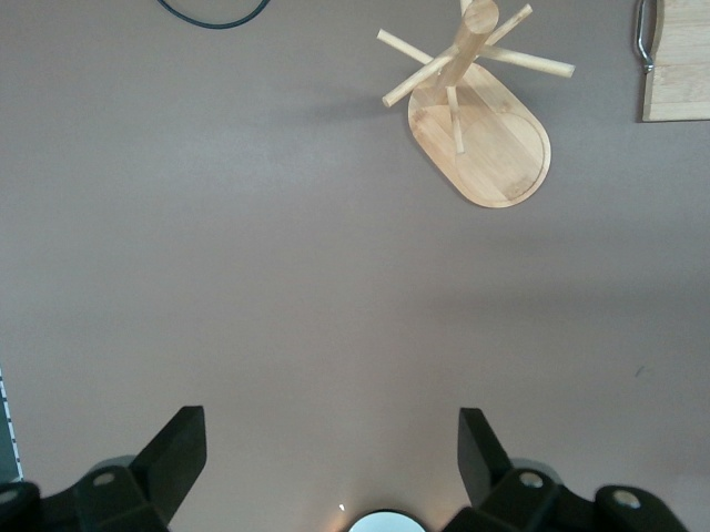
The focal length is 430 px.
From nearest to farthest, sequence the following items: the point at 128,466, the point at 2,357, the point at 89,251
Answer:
the point at 128,466 → the point at 89,251 → the point at 2,357

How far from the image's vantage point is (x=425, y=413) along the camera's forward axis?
68.2 cm

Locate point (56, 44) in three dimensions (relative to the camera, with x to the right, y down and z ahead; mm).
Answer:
(-439, -328, 619)

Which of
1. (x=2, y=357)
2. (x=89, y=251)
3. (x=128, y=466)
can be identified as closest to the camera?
(x=128, y=466)

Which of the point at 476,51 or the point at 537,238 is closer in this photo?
the point at 476,51

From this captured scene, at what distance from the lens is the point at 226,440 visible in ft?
2.37

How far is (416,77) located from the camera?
34.7cm

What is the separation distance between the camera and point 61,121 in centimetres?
64.0

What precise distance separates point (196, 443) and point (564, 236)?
59.2cm

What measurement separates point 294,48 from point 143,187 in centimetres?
30.5

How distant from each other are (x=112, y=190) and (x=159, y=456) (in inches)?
25.51

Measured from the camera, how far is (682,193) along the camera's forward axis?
1.927 feet

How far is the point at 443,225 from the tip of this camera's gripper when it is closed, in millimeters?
495

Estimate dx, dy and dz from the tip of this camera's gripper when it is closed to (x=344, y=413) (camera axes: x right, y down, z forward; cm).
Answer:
(-1.2, 16.9, 52.9)

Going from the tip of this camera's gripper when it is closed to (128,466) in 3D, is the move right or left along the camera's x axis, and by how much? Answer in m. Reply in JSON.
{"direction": "left", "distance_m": 0.053}

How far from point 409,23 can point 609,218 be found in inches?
15.21

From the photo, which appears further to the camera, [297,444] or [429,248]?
[297,444]

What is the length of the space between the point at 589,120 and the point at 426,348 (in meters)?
0.40

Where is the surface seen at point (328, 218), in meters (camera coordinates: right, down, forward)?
(-0.044, -0.077, 0.635)

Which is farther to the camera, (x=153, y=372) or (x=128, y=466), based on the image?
(x=153, y=372)

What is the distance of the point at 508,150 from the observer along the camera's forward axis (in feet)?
1.93

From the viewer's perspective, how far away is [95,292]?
688mm

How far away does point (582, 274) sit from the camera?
62.0 centimetres

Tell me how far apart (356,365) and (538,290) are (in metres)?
0.30

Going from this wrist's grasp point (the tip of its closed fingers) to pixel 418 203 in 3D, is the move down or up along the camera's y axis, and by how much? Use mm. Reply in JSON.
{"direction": "up", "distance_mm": 160}

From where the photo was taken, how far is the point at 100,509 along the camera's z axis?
96 mm

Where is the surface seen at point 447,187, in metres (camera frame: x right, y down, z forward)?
(0.127, -0.118, 0.613)
